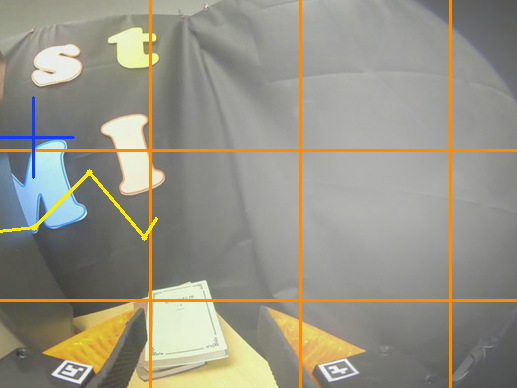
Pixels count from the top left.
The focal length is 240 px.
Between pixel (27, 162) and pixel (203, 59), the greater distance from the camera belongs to pixel (203, 59).
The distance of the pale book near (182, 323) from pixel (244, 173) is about 51.7 centimetres.
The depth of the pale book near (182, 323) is 38.6 centimetres.
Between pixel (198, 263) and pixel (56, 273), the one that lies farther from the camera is pixel (198, 263).
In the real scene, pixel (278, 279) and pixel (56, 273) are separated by 77.0 centimetres, point to point.
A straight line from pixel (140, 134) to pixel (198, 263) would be 58.9 centimetres long.
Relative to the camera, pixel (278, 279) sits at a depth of 75.7 centimetres.
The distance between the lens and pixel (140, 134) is 67.5 centimetres.
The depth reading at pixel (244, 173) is 72.1 centimetres.
